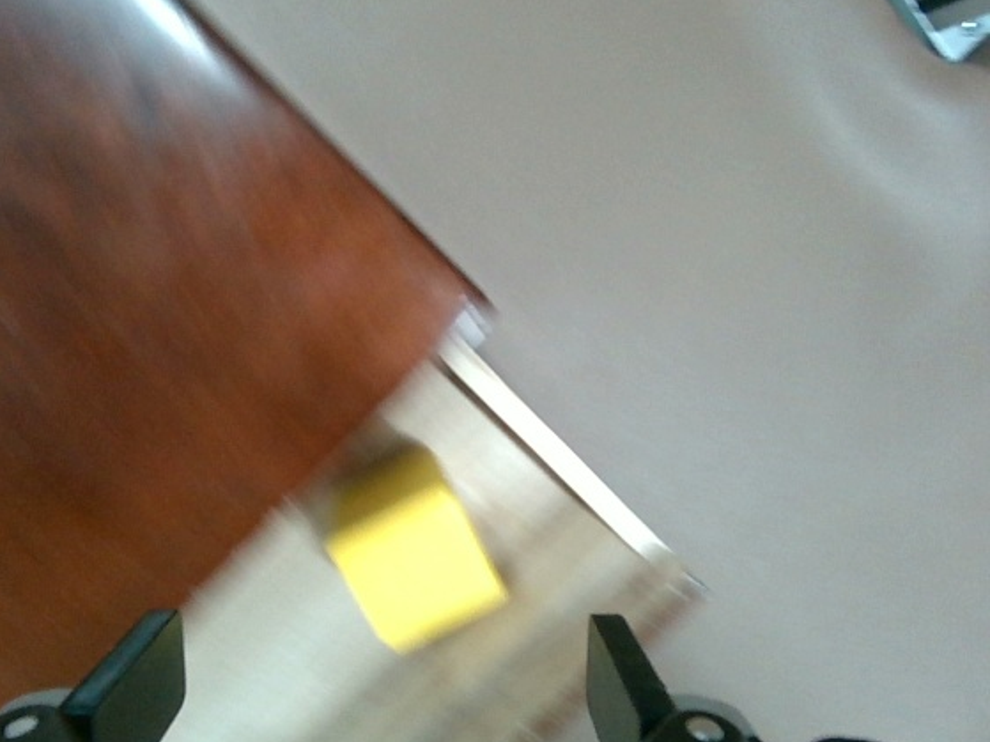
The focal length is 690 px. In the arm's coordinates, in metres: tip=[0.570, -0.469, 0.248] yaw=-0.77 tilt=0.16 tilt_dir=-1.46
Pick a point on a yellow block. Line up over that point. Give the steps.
Yellow block: at (413, 551)
Going straight down, the gripper lands at: (371, 517)
Error right in the image ~ 0.015 m
Error up in the image ~ -0.014 m
Image right, in the arm's axes = (cos(yaw), sin(yaw)) = (cos(-0.77), sin(-0.77)) = (0.718, -0.696)
Image up, in the arm's axes = (-sin(yaw), cos(yaw)) = (0.696, 0.718)
Move = error right * image right + error up * image up = 0.015 * (0.718, -0.696) + (-0.014) * (0.696, 0.718) = (0.001, -0.020) m
Target = tip + move = (0.570, -0.469) + (0.001, -0.020) = (0.571, -0.489) m
Distance to move = sqrt(0.001**2 + (-0.020)**2) = 0.02002 m
Lined up before moving (within 0.02 m)? 0.02002 >= 0.02, so no
